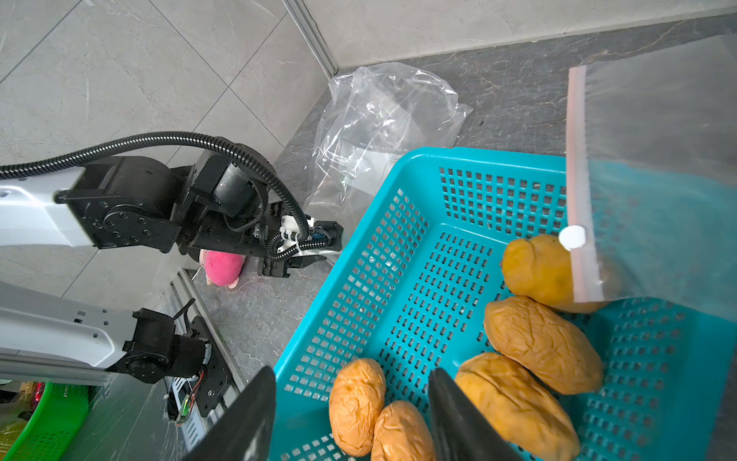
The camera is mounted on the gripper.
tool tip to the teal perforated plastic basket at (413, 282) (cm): 26.3
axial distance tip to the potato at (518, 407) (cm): 5.7
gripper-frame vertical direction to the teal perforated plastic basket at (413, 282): down
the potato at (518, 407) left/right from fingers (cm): right by 12.2
